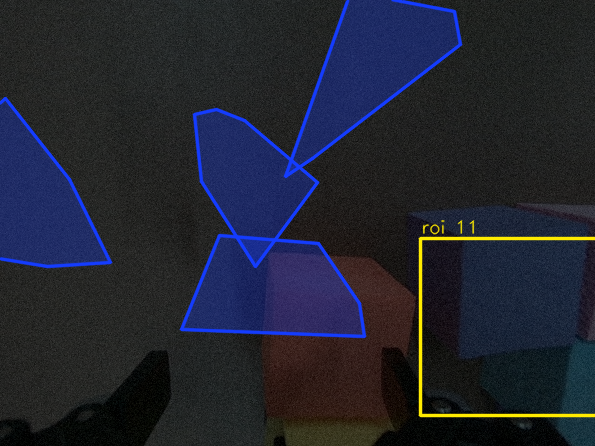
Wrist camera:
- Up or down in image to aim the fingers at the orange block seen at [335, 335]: Up.
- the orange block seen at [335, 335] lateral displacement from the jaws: 2.5cm right.
